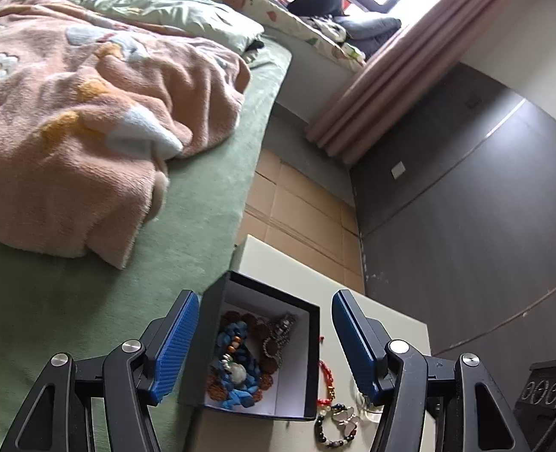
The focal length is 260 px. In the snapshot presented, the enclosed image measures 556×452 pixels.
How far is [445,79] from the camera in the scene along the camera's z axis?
1.232 meters

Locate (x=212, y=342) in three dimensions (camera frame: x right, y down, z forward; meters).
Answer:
(-0.046, 0.083, 0.170)

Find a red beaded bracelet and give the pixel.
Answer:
(326,377)

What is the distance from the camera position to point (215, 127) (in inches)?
14.87

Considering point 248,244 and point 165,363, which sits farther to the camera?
point 248,244

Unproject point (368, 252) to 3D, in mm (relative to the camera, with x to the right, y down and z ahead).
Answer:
(466, 133, 1292)

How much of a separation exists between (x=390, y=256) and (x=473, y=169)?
0.562 m

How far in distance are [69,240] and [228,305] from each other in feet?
0.521

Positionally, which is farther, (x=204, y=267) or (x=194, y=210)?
(x=194, y=210)

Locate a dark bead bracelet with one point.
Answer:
(336,426)

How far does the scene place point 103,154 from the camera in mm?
181

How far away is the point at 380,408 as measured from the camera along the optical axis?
287 millimetres

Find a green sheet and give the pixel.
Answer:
(5,313)

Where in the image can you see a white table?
[390, 326]

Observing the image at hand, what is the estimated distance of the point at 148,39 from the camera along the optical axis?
30.6 centimetres

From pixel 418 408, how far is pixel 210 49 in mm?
629

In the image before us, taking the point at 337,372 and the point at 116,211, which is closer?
the point at 116,211

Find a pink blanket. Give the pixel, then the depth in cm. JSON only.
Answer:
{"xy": [48, 121], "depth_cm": 13.2}

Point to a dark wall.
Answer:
(497,206)

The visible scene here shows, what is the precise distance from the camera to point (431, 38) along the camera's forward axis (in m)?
1.023

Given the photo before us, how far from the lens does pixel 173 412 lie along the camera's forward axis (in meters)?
0.165

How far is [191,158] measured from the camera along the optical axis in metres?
0.347

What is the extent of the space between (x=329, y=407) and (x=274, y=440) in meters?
0.083
